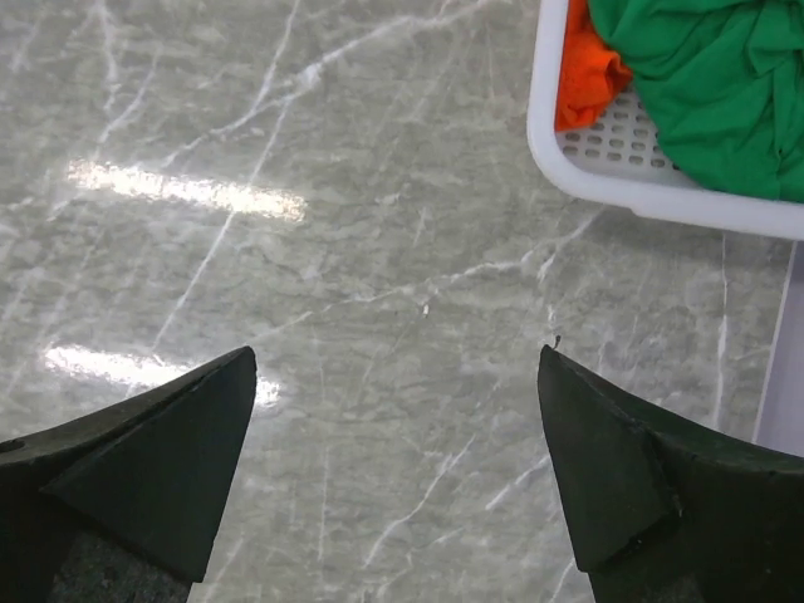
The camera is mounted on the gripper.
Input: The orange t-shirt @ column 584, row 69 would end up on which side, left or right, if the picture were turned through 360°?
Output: Right
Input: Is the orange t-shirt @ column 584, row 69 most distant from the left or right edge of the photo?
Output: Left
